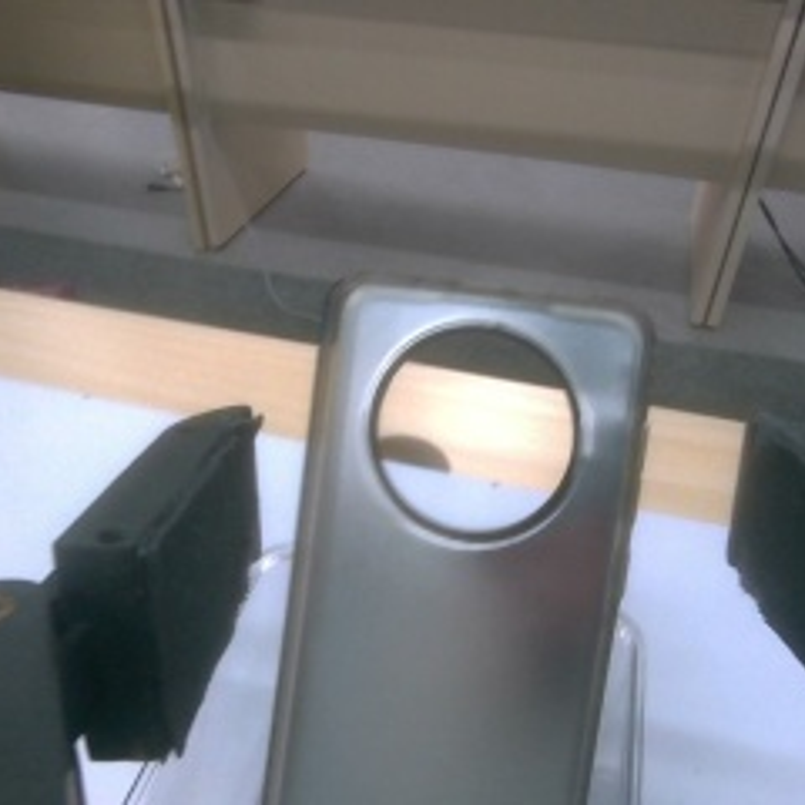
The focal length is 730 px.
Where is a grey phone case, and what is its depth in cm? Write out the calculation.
Position in the image: (447, 645)
Edges: (300, 538), (623, 580)
Size in pixels = √((623 − 300)² + (580 − 538)²) = 326 px
True size ≈ 7.8 cm
Depth = focal length × true size ÷ size in pixels = 730 × 7.8 ÷ 326 = 17.5 cm
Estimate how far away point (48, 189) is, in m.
2.063
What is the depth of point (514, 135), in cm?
148.9
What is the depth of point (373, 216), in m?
2.006
